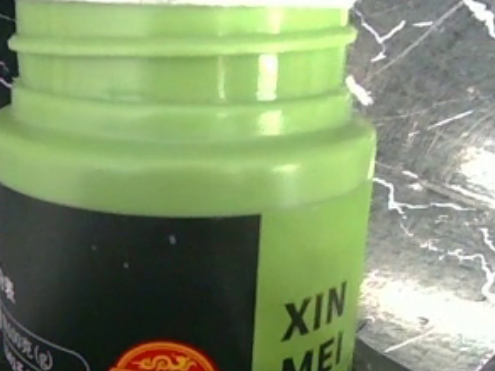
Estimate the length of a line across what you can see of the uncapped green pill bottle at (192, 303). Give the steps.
True span ~ 4.7 cm
Edges: (2, 303), (358, 303)
Span in the image = 358 - 2 = 356 px
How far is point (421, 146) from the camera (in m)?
0.15
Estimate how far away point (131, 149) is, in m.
0.07
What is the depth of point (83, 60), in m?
0.07
